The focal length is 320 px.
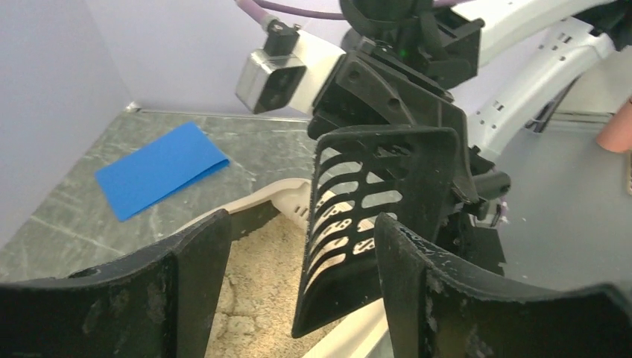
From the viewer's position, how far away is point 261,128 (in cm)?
75.3

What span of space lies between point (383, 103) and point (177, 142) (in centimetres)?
58.7

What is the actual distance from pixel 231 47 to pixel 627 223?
0.84 meters

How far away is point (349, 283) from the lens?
184 millimetres

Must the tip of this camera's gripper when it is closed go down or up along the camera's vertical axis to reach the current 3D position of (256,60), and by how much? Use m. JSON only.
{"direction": "up", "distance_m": 0.098}

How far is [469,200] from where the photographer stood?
0.641 ft

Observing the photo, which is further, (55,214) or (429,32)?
(55,214)

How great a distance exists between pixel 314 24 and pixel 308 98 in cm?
48.1

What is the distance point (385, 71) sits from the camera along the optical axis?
8.63 inches

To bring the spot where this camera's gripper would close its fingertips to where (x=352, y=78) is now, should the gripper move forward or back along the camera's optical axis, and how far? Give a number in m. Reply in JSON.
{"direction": "forward", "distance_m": 0.069}

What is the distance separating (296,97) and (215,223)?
5.82 inches

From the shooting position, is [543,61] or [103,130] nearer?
[543,61]

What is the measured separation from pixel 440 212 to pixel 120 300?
0.540 ft

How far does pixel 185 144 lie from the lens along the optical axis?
68.9cm

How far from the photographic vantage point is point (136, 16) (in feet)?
2.23

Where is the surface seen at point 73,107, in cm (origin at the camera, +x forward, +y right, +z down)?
(66.5, -50.5, -15.3)

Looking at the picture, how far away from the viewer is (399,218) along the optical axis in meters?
0.20

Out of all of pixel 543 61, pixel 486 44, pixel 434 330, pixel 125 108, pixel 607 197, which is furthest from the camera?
pixel 125 108

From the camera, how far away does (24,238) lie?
55.0 centimetres

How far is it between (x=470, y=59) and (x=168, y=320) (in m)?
0.34

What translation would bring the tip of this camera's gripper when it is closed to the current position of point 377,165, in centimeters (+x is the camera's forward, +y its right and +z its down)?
(1.2, 3.7, -2.5)

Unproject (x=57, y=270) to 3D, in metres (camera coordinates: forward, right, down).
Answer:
(0.509, -0.413, 0.143)

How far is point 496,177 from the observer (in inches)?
10.18

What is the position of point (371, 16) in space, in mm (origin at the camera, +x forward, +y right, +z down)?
(272, 48, -140)

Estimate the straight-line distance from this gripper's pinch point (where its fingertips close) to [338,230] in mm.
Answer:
36

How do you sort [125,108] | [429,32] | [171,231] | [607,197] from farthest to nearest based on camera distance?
[125,108]
[607,197]
[171,231]
[429,32]

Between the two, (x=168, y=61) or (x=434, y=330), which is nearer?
(x=434, y=330)
